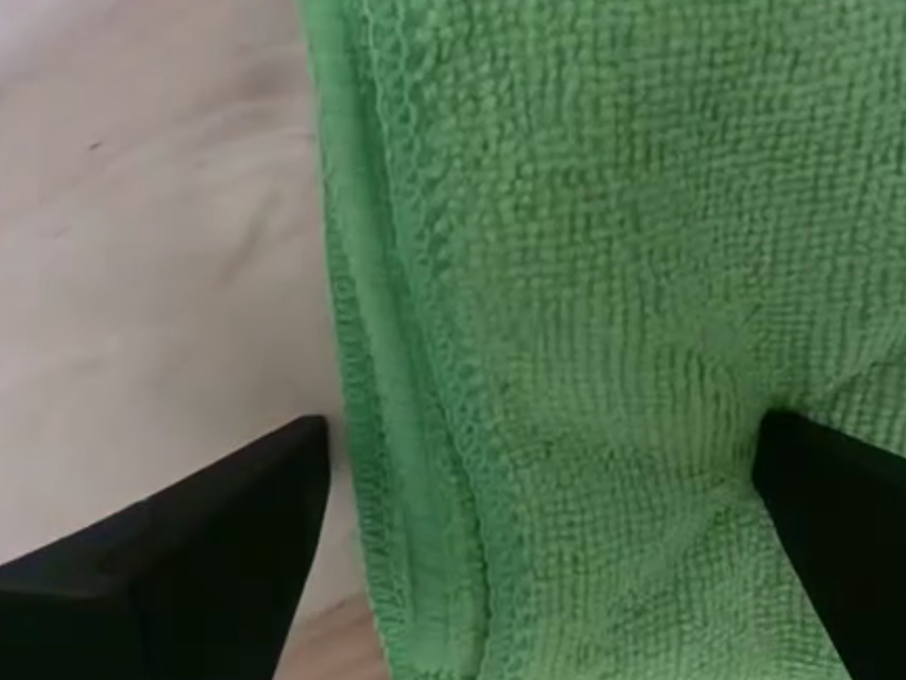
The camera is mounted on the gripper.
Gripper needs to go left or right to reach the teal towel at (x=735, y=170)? Right, judging by the image.
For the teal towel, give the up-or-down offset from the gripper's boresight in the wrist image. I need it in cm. That's 4.4 cm up, gripper frame.
